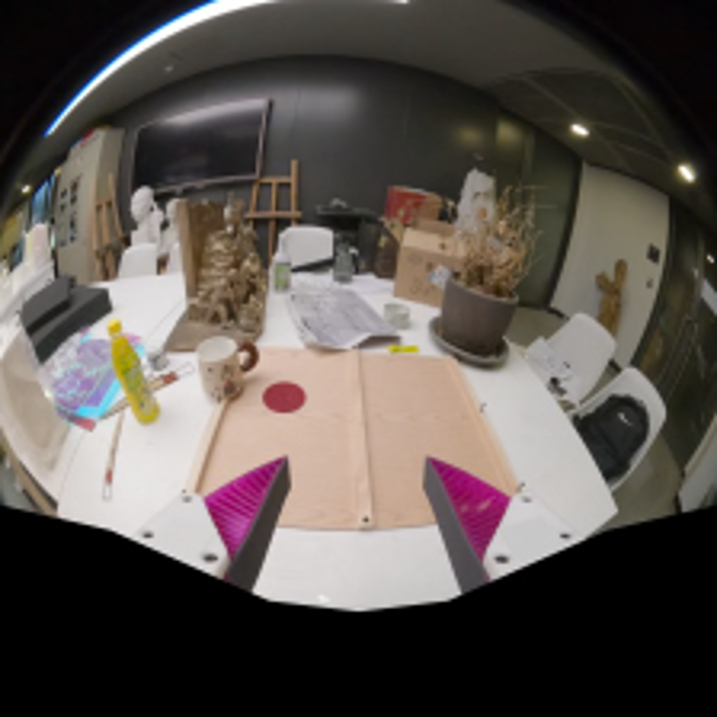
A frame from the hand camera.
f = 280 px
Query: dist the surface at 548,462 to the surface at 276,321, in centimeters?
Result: Somewhere around 83.0cm.
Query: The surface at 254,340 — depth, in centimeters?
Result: Maybe 71.7cm.
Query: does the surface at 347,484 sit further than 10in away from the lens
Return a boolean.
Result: true
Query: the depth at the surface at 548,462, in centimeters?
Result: Close to 47.4cm.
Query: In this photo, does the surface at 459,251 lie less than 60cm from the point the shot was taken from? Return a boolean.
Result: false
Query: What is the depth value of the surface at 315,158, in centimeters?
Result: About 201.4cm.
